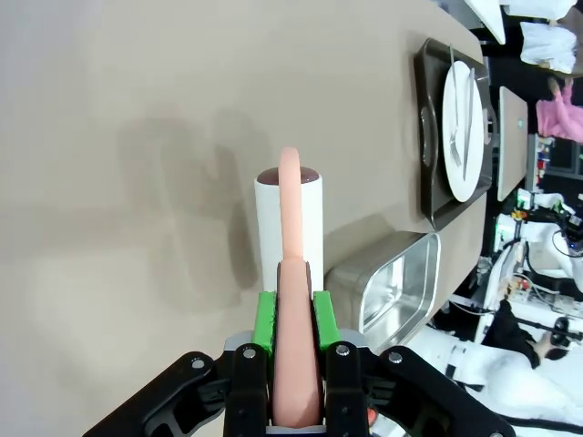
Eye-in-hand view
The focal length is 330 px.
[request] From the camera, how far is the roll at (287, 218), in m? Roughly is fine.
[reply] Somewhere near 0.17m.
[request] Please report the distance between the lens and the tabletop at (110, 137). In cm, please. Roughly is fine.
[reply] 17cm or so.
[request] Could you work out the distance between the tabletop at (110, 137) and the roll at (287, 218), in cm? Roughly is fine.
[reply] Just about 12cm.
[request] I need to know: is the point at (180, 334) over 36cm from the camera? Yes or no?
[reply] no
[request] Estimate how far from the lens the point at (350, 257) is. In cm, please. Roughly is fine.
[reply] About 36cm.
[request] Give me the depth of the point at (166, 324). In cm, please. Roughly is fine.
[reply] About 22cm from the camera.
